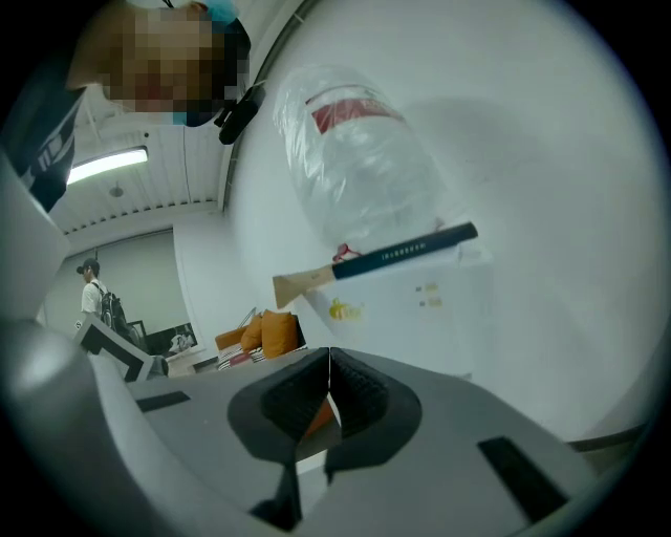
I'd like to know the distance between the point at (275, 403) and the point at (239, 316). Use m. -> I get 2.64 meters.
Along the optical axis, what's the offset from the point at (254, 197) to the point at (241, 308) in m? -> It's 0.96 meters farther away.
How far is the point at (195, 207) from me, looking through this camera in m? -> About 2.07 meters.
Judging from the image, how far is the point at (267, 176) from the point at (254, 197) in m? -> I get 0.34 meters.
